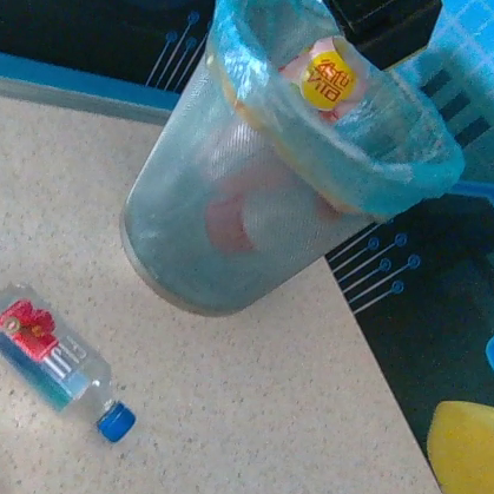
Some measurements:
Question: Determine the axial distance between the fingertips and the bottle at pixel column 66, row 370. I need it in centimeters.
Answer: 22.9 centimeters

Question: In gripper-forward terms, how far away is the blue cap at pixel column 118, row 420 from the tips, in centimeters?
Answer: 21.9 centimeters

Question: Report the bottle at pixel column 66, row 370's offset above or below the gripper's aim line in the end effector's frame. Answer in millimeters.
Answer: down by 181 millimeters

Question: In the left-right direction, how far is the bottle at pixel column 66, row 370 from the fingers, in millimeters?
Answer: left by 106 millimeters

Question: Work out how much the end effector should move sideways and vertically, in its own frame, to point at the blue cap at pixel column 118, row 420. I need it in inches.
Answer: left by 2.6 inches, down by 8.9 inches

